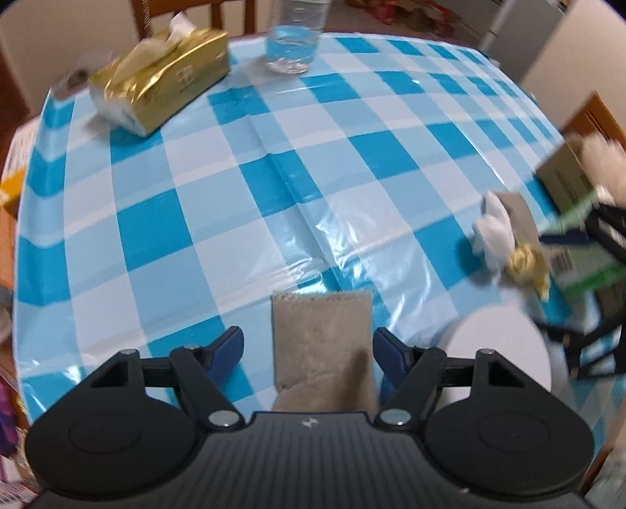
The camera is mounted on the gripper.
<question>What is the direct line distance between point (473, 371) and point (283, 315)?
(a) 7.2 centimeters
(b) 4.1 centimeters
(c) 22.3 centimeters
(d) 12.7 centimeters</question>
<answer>(d) 12.7 centimeters</answer>
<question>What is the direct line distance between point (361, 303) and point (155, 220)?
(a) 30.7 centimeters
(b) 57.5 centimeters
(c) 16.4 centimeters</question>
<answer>(c) 16.4 centimeters</answer>
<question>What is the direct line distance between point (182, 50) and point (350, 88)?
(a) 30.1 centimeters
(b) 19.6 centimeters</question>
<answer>(b) 19.6 centimeters</answer>
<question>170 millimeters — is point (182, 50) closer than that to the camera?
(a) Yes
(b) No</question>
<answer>(b) No</answer>
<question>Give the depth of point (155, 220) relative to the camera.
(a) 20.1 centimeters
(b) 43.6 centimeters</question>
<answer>(a) 20.1 centimeters</answer>
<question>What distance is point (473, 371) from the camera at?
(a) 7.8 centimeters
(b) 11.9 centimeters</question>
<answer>(a) 7.8 centimeters</answer>
